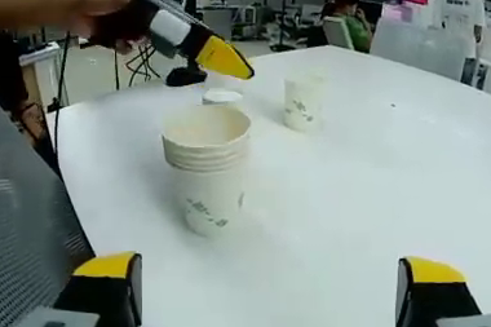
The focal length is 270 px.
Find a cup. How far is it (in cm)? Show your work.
Position in the image: (204, 137)
Edge pixels: (206, 105), (206, 234)
Size in pixels = 234 − 105 = 129 px
Physical size ≈ 11.6 cm
Depth = focal length × physical size / size in pixels = 270 × 11.6 / 129 = 24.3 cm
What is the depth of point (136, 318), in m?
0.072
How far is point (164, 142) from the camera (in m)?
0.185
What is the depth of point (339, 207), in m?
0.282
